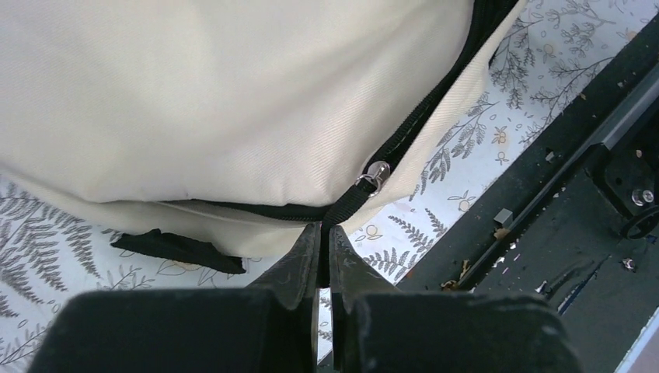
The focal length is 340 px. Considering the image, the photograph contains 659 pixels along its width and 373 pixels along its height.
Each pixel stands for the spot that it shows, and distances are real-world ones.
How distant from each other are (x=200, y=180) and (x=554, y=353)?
0.567 feet

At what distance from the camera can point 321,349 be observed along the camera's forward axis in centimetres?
21.0

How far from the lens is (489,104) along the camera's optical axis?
0.260 m

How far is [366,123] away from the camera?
189 mm

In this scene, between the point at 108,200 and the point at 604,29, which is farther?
the point at 604,29

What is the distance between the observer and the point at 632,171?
0.867 ft

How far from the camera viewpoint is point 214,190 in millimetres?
179

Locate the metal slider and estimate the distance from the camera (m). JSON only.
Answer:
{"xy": [378, 172], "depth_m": 0.148}

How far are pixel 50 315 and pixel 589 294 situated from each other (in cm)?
35.6

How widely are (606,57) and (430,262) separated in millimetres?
242

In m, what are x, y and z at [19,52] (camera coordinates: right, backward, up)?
(-0.151, -0.161, 0.067)

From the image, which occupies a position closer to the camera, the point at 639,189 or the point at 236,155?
the point at 236,155

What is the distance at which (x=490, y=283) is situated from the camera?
237 mm

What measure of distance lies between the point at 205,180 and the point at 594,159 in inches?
11.64

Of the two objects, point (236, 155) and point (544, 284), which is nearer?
point (236, 155)

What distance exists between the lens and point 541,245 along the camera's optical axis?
24.9 cm

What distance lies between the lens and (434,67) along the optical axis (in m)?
0.211

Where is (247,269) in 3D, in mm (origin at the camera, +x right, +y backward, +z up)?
(-52, -206, -49)
